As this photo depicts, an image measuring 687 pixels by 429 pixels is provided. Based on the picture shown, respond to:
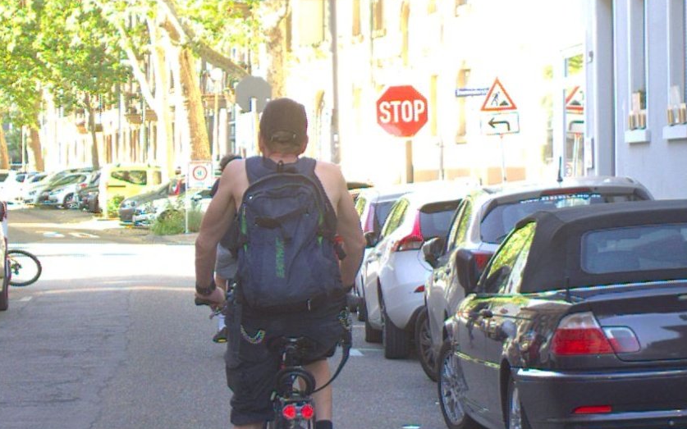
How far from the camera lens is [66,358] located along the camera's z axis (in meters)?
23.2

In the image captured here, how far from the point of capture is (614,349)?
1311 centimetres

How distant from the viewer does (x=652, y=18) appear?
34.3m

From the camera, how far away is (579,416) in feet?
43.0

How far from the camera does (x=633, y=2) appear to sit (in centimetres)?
3687

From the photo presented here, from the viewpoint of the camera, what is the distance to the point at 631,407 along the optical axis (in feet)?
43.0
